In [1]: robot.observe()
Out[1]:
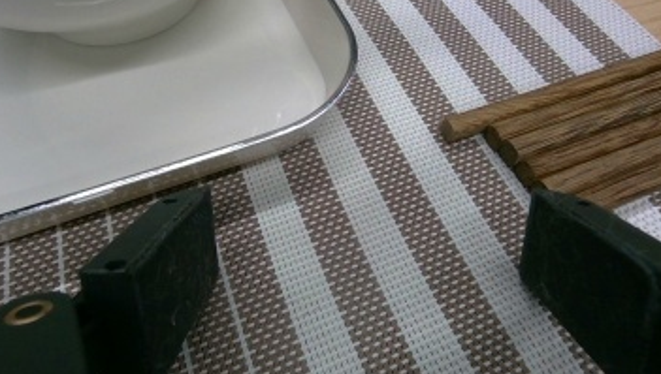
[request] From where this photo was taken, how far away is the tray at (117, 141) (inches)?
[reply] 4.7
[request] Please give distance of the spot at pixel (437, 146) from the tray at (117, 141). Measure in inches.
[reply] 3.7
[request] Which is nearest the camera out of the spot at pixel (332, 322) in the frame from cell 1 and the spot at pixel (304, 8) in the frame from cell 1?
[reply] spot at pixel (332, 322) in the frame from cell 1
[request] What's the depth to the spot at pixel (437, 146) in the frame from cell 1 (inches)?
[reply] 4.8
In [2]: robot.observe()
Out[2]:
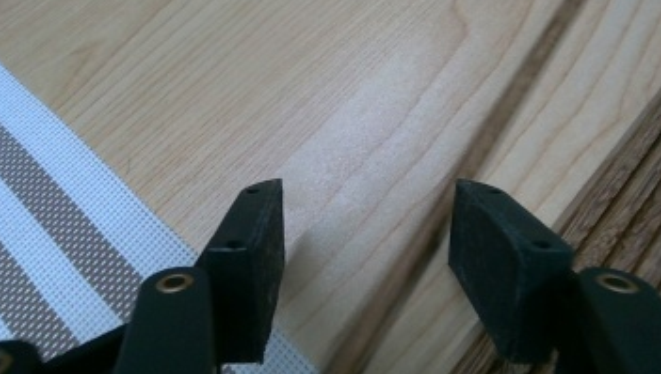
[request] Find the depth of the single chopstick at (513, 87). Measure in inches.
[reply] 5.1
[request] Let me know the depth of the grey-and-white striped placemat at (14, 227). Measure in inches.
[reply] 4.9
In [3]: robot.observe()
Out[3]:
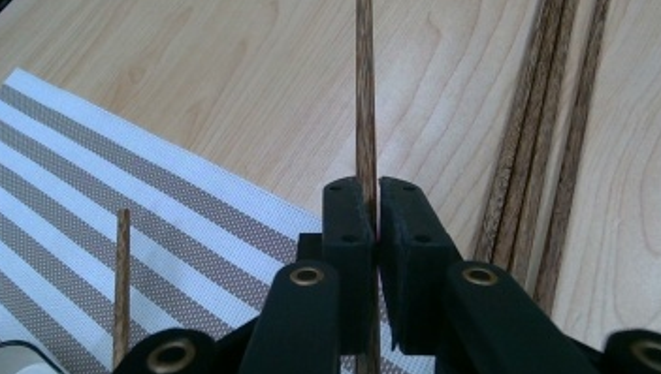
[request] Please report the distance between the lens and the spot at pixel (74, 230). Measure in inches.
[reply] 8.5
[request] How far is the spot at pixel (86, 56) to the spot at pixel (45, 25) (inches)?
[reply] 2.5
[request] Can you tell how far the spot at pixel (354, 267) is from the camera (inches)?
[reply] 3.1
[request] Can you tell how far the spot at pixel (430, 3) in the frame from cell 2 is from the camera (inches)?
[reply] 5.8
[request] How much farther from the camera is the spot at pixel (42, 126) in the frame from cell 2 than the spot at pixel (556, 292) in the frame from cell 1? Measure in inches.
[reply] 2.3
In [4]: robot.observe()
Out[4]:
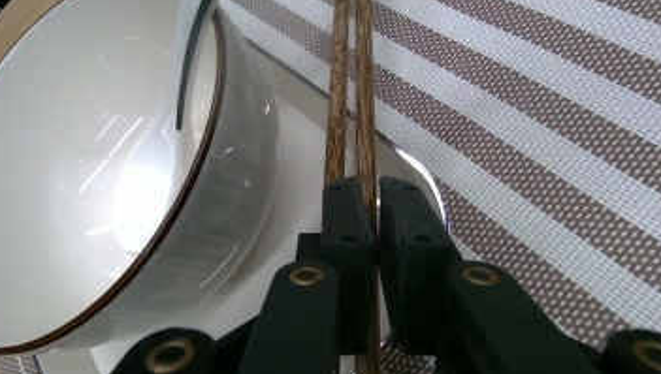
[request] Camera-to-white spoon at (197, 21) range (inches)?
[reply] 3.9
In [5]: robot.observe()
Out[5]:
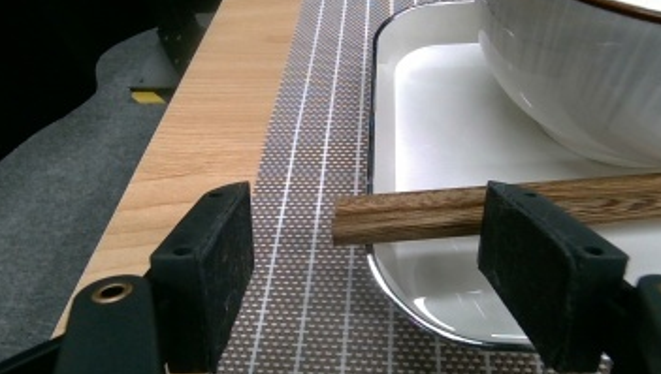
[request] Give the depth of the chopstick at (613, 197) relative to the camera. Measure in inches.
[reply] 3.8
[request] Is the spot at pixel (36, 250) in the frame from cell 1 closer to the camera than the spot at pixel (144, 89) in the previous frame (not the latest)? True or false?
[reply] true
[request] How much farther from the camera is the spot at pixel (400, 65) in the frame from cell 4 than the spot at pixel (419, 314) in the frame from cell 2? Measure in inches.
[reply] 2.2
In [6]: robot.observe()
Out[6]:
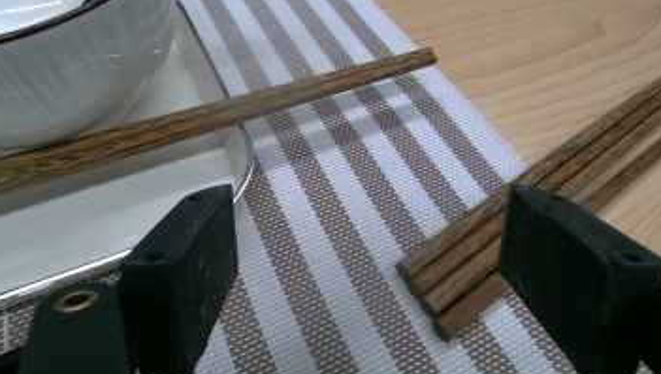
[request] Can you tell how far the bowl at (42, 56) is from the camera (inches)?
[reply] 4.2
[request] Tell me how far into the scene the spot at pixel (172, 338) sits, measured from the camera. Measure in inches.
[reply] 2.6
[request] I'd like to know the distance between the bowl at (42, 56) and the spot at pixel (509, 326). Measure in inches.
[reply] 6.3
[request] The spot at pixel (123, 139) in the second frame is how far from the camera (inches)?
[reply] 5.3
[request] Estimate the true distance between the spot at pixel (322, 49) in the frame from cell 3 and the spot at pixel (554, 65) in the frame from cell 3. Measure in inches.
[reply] 4.5
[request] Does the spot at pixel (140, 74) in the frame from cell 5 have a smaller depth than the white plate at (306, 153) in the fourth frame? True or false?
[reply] false
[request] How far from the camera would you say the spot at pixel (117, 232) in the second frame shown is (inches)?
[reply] 4.7
